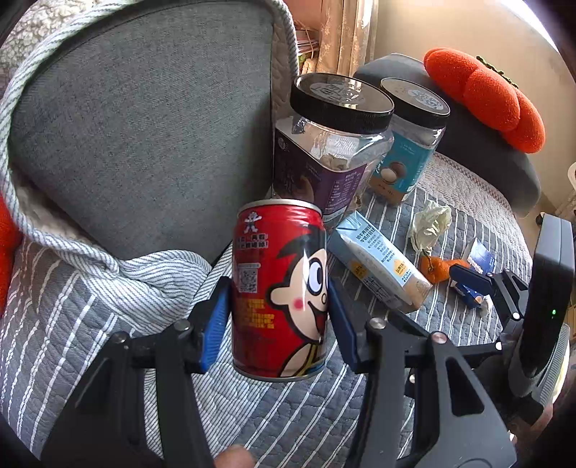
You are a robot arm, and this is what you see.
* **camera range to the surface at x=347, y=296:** 0.095 m.
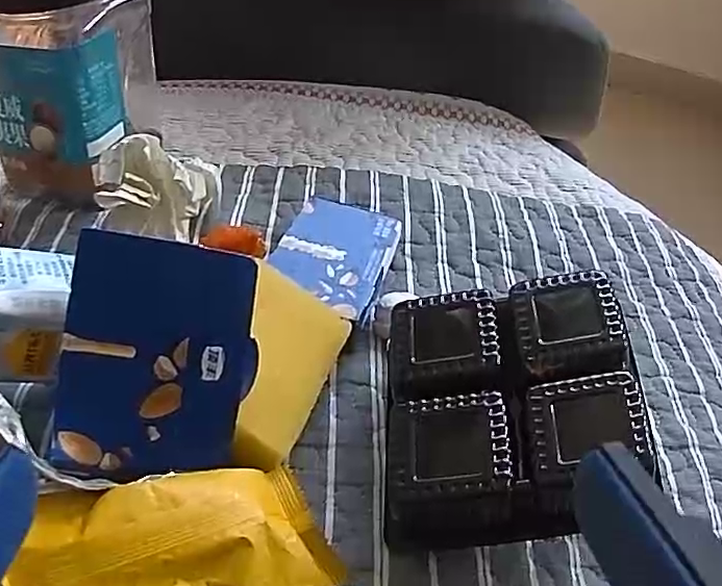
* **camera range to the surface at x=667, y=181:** 1.077 m.
